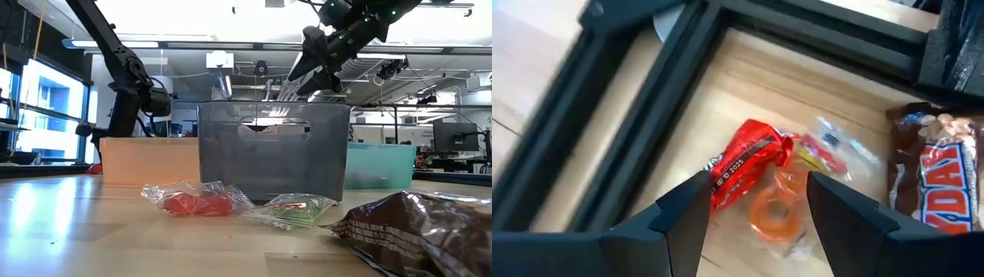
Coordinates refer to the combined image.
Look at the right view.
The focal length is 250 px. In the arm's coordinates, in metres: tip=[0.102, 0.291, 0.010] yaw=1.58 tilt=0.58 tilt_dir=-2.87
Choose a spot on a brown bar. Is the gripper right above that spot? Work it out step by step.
Brown bar: at (934, 173)
Spot straight below the gripper: (765, 185)
Offset right in the image: about 0.069 m
Offset up in the image: about 0.004 m
Image right, in the arm's axes = (cos(yaw), sin(yaw)) = (cos(1.58), sin(1.58)) = (-0.009, 1.000)
Image up, in the arm's axes = (-sin(yaw), cos(yaw)) = (-1.000, -0.009)
Move = offset right * image right + offset up * image up = 0.069 * (-0.009, 1.000) + 0.004 * (-1.000, -0.009) = (-0.005, 0.069) m
Target = tip + move = (0.102, 0.291) + (-0.005, 0.069) = (0.097, 0.360) m
Length of the move = sqrt((-0.005)^2 + 0.069^2) = 0.069 m
Lined up (within 0.02 m)? 0.069 >= 0.02, so no
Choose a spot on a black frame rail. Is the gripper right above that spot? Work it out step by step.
Black frame rail: at (639, 101)
Spot straight below the gripper: (765, 185)
Offset right in the image: about -0.063 m
Offset up in the image: about 0.043 m
Image right, in the arm's axes = (cos(yaw), sin(yaw)) = (cos(1.58), sin(1.58)) = (-0.009, 1.000)
Image up, in the arm's axes = (-sin(yaw), cos(yaw)) = (-1.000, -0.009)
Move = offset right * image right + offset up * image up = -0.063 * (-0.009, 1.000) + 0.043 * (-1.000, -0.009) = (-0.042, -0.063) m
Target = tip + move = (0.102, 0.291) + (-0.042, -0.063) = (0.060, 0.228) m
Length of the move = sqrt((-0.042)^2 + (-0.063)^2) = 0.076 m
Lined up (within 0.02 m)? 0.076 >= 0.02, so no
